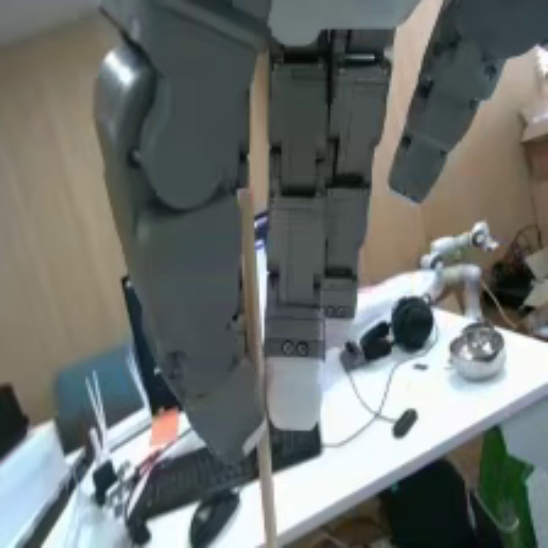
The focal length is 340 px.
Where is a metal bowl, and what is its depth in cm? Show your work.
Pixel: (478, 355)
Edges: (460, 372), (498, 334)
Apparent size = sqrt((498 - 460)^2 + (372 - 334)^2) = 54 px
True size: about 11.7 cm
Distance from the camera = focal length * true size / apparent size = 340 * 11.7 / 54 = 73.7 cm
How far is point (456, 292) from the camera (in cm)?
260.4
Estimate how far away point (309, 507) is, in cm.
58.5
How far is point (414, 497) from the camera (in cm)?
88.0
